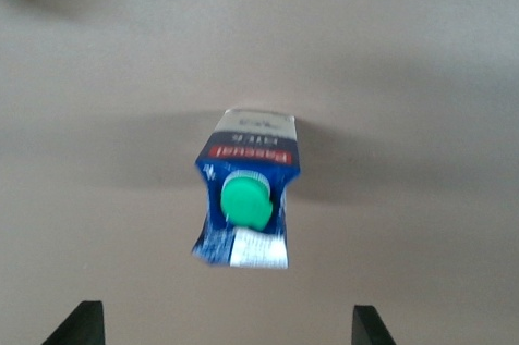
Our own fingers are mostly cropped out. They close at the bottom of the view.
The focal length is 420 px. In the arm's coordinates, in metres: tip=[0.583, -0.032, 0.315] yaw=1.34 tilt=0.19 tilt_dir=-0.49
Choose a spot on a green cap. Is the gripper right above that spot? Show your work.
Green cap: pixel (245, 202)
Spot straight below the gripper: (247, 217)
Gap right in the image ≈ -0.001 m
Gap up in the image ≈ 0.010 m
Image right, in the arm's axes = (cos(yaw), sin(yaw)) = (cos(1.34), sin(1.34)) = (0.229, 0.973)
Image up, in the arm's axes = (-sin(yaw), cos(yaw)) = (-0.973, 0.229)
Move = gap right * image right + gap up * image up = -0.001 * (0.229, 0.973) + 0.010 * (-0.973, 0.229) = (-0.010, 0.001) m
Goal = tip + move = (0.583, -0.032) + (-0.010, 0.001) = (0.573, -0.031) m
Distance to move = sqrt((-0.010)^2 + 0.001^2) = 0.010 m
Lined up (within 0.02 m)? 0.010 < 0.02, so yes
